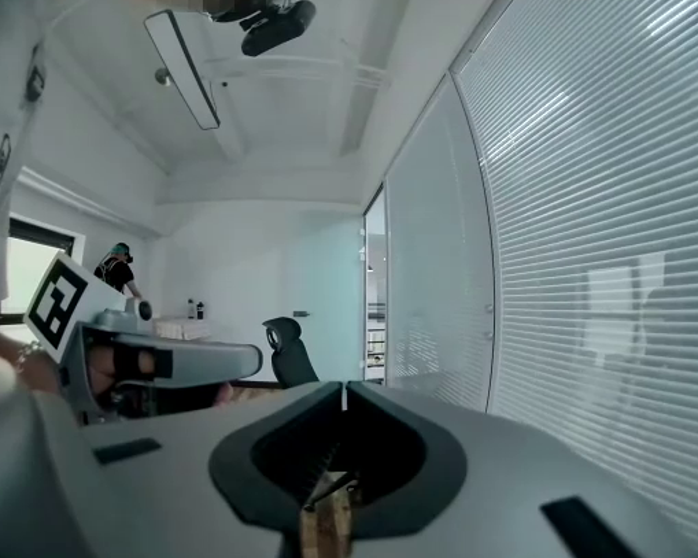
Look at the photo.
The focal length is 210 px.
the depth at the surface at x=194, y=184? In m, please. Reply in plain English. Answer: The range from the camera to the surface at x=194, y=184 is 2.60 metres.
What's the depth to the surface at x=274, y=188? In m, please. Reply in plain English. Answer: The distance between the lens and the surface at x=274, y=188 is 2.80 metres.
Who's farther from the camera here, the surface at x=287, y=302 or the surface at x=413, y=358? Reply in plain English. Answer: From the camera's viewpoint, the farther of the surface at x=287, y=302 and the surface at x=413, y=358 is the surface at x=287, y=302.
How distant is the surface at x=269, y=191 from the surface at x=194, y=184? In m, please. Reply in plain English. Answer: In the real scene, the surface at x=194, y=184 and the surface at x=269, y=191 are separated by 1.25 metres, point to point.
How far off is the surface at x=353, y=325 from the surface at x=274, y=188? In m, please. Reply in plain English. Answer: The surface at x=353, y=325 lies at a distance from the surface at x=274, y=188 of about 2.25 metres.
